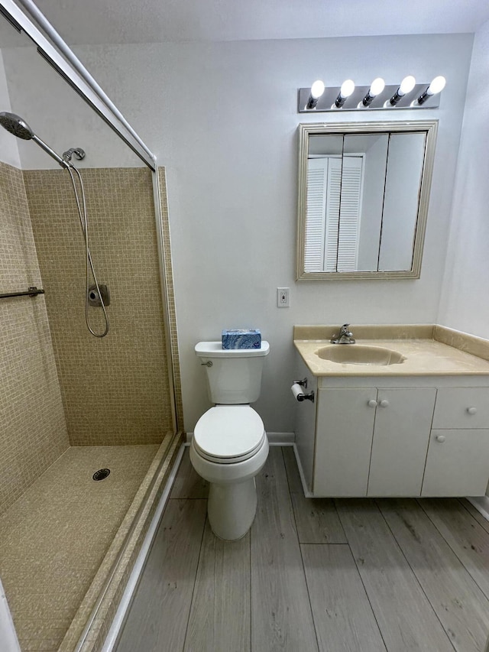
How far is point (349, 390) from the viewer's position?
116 cm

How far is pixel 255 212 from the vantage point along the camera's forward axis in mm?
1493

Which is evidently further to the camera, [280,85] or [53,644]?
[280,85]

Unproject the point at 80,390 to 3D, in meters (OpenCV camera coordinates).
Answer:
(-1.08, 0.42, 1.67)

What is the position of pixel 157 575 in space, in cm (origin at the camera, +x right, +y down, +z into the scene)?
(-35, 100, 102)

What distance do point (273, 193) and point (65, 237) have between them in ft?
4.10

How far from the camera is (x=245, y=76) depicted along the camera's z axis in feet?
4.47

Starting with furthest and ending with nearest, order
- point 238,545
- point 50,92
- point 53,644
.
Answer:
point 50,92 > point 238,545 > point 53,644

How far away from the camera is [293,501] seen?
1347 millimetres

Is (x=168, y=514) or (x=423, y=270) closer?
(x=168, y=514)

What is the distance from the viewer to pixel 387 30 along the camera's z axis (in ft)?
4.20

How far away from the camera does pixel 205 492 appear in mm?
1405

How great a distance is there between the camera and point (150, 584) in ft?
3.26

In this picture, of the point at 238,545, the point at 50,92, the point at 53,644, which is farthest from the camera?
the point at 50,92

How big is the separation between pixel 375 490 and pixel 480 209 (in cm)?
151

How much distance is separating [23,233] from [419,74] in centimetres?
231

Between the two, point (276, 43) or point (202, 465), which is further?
point (276, 43)

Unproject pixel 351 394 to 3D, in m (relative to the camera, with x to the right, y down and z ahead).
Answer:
(0.49, 0.31, 1.16)

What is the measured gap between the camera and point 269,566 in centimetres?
105

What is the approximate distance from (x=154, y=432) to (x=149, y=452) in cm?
12

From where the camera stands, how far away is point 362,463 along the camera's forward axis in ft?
4.02

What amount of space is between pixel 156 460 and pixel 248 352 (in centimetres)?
83

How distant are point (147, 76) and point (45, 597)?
2.39 meters
